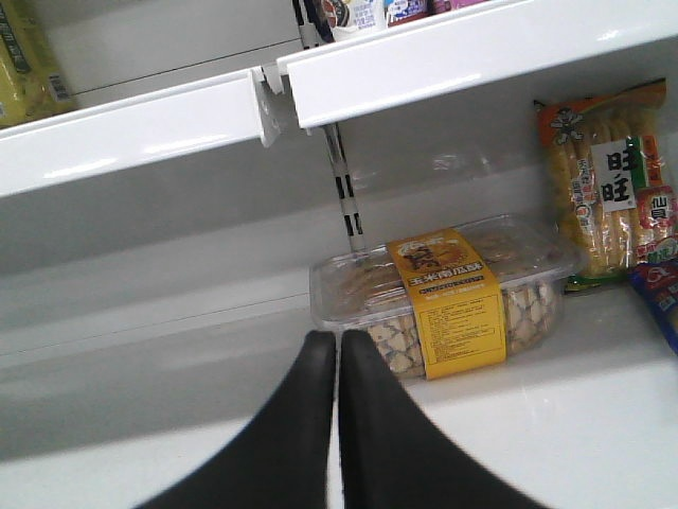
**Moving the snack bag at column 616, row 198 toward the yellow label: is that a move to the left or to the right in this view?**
left

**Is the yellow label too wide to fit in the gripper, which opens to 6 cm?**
Yes.

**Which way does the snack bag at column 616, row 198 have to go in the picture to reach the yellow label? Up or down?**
down

